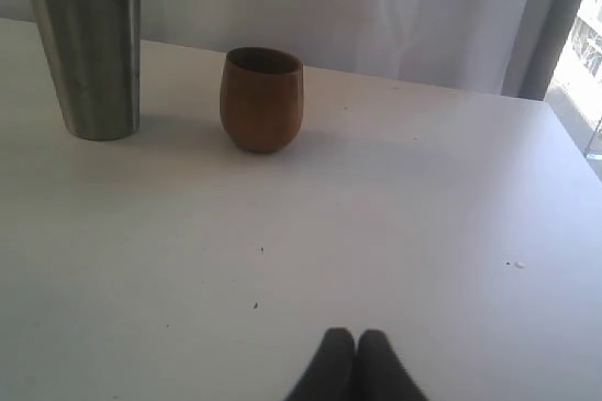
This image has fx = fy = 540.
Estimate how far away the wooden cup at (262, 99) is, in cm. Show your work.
Real size ≈ 9.7 cm
Edges: (262, 47), (262, 153)
Size in the image = 153 − 47 = 106 px
Depth = focal length × real size ÷ size in the image = 540 × 9.7 ÷ 106 = 49.4 cm
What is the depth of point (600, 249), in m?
0.450
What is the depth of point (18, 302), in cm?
31.5
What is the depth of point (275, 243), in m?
0.394
